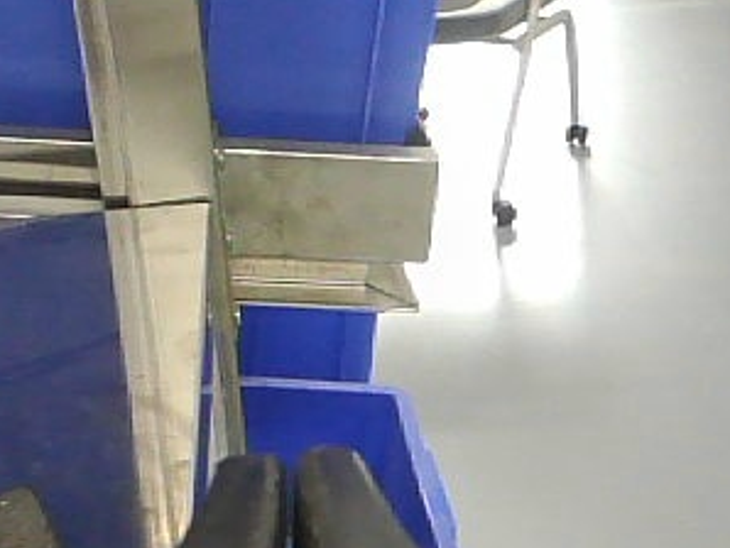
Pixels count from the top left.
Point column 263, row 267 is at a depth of 83 cm.
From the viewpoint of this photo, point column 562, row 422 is 253 cm away.
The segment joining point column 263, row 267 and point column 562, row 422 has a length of 178 cm.
